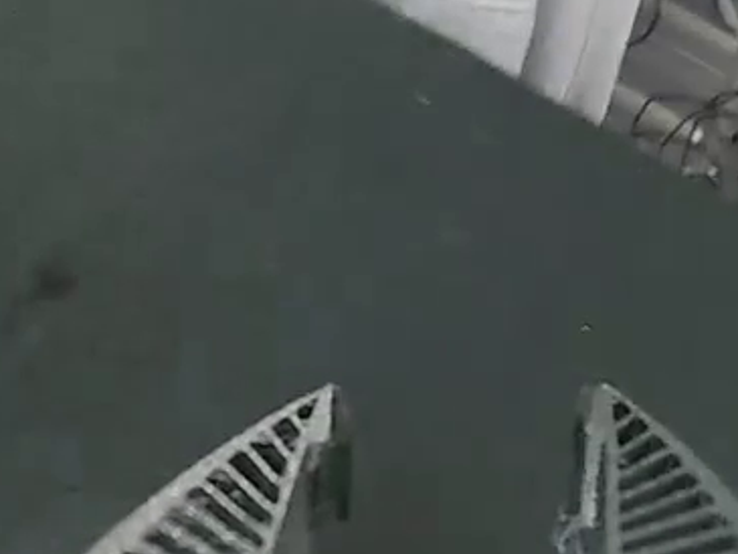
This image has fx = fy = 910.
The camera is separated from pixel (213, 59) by 351 mm.
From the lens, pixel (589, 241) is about 345 mm away.
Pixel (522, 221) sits 344 mm from the camera.
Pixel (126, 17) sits 352 mm from the camera.
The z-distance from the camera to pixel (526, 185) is 351 mm.
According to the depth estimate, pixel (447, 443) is 303 mm from the camera.
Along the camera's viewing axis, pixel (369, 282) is 323 mm out.
